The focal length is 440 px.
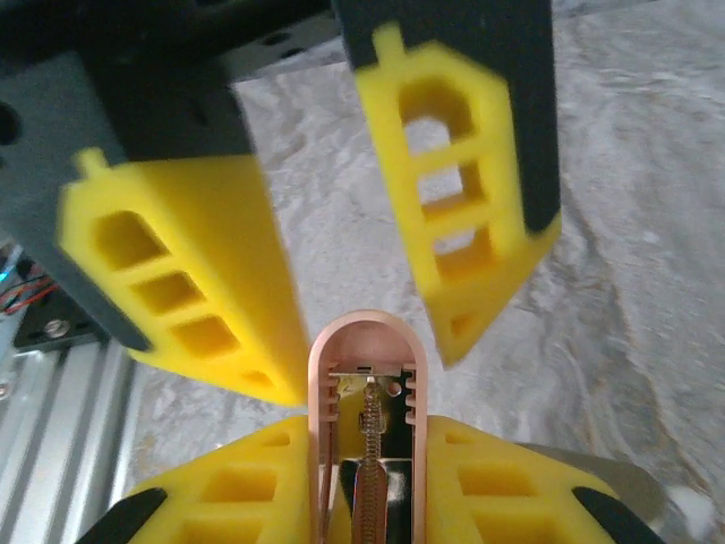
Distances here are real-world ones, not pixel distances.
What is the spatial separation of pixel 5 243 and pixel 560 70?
0.578 meters

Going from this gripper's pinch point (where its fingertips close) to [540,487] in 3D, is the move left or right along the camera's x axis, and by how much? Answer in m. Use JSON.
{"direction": "right", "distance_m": 0.025}

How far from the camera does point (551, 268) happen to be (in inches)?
12.13

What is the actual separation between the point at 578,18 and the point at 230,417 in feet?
1.953

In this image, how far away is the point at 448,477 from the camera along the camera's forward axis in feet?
0.219

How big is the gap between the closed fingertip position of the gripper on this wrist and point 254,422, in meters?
0.192

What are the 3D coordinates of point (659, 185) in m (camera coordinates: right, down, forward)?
(0.233, -0.069, 0.345)

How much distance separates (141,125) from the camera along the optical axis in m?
0.069

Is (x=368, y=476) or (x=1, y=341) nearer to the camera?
(x=368, y=476)

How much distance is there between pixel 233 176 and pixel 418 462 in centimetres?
6.9

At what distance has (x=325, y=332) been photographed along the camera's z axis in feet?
0.270

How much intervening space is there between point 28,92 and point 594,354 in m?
0.284

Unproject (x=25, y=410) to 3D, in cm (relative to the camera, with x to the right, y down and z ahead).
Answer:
(-22.4, 9.1, 29.0)

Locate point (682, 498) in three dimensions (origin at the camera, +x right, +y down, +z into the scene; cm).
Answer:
(15.4, 10.9, 21.2)

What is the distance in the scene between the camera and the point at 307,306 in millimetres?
315

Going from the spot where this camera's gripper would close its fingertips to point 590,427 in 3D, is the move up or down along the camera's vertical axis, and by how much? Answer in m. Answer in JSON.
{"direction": "down", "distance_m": 0.049}

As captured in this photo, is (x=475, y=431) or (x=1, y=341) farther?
(x=1, y=341)

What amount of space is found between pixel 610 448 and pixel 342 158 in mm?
314

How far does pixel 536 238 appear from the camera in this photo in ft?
0.241

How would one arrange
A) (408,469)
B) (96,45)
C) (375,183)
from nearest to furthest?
(96,45) < (408,469) < (375,183)

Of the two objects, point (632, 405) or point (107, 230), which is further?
point (632, 405)

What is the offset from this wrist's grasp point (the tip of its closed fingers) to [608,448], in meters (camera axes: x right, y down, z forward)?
(0.127, 0.057, 0.136)

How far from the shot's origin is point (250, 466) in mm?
71

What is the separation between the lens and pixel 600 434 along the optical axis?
23.5 centimetres

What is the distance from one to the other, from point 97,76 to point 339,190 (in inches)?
13.00

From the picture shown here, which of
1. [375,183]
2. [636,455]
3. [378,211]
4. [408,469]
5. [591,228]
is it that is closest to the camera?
[408,469]

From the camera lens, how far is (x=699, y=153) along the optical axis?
0.361 meters
